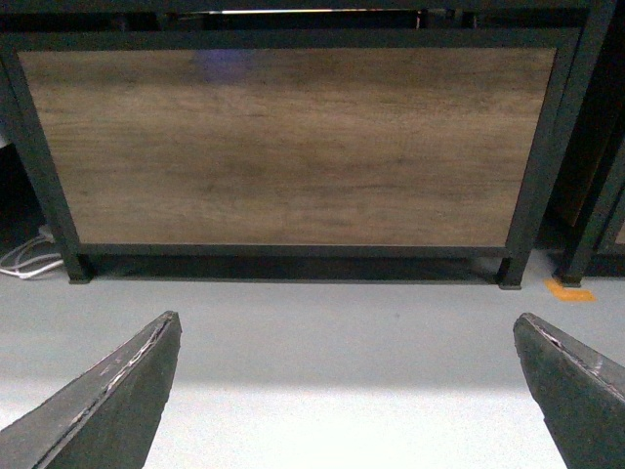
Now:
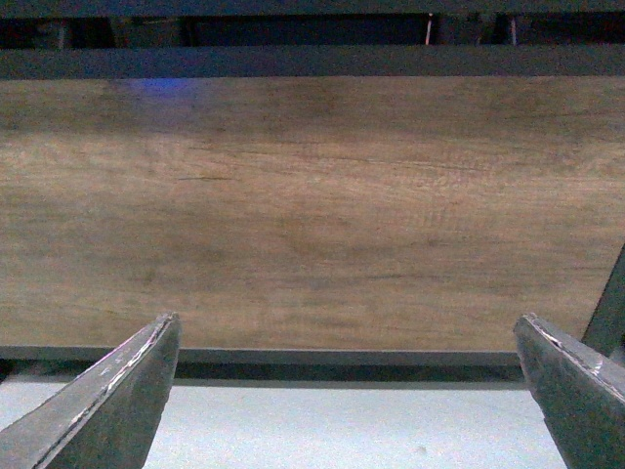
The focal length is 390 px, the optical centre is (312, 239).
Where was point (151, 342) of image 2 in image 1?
on the gripper
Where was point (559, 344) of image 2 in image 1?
on the gripper
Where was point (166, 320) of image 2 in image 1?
on the gripper
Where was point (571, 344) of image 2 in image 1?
on the gripper
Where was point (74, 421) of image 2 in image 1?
on the gripper
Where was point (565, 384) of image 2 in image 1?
on the gripper
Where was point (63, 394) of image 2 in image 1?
on the gripper
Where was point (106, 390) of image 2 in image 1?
on the gripper
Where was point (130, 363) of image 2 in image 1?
on the gripper
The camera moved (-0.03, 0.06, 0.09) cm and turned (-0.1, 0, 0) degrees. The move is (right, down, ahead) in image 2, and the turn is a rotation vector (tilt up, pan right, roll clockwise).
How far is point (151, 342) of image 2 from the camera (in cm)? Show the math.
Same point in image 1: it moves with the camera, so can't triangulate
Depth by eye ≈ 8.4 cm
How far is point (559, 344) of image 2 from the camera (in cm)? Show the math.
Same point in image 1: it moves with the camera, so can't triangulate
Depth by eye ≈ 8.4 cm
